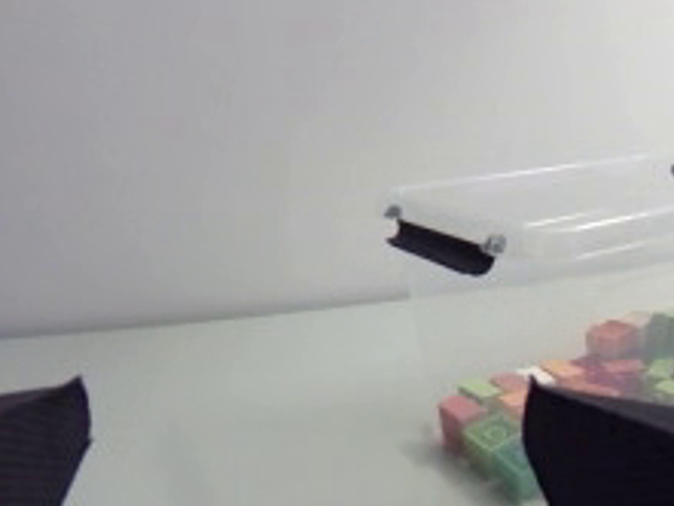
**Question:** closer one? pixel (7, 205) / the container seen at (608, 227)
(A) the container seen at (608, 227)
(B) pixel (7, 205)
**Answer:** (A) the container seen at (608, 227)

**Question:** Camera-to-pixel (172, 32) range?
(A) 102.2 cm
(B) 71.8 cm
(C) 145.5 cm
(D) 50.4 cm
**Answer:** (B) 71.8 cm

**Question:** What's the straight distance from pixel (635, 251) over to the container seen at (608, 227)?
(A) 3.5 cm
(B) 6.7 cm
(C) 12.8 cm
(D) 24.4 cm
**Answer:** (A) 3.5 cm

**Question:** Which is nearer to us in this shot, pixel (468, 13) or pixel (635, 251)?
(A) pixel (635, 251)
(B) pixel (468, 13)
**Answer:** (A) pixel (635, 251)

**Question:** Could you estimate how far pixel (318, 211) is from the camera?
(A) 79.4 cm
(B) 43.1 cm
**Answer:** (A) 79.4 cm

